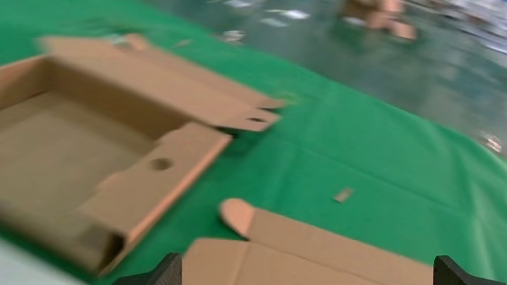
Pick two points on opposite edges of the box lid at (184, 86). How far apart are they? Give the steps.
Physical size ≈ 32.0 cm
Edges: (66, 38), (272, 123)
Apparent size = √((272 - 66)² + (123 - 38)²) = 223 px
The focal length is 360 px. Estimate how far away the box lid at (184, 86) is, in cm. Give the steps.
Depth = focal length · physical size / apparent size = 360 · 32.0 / 223 = 51.7 cm
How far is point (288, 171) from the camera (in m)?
0.466
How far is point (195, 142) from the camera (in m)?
0.374
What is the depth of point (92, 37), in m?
0.610
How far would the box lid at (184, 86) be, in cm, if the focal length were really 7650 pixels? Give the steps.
Depth = focal length · physical size / apparent size = 7650 · 32.0 / 223 = 1097.8 cm
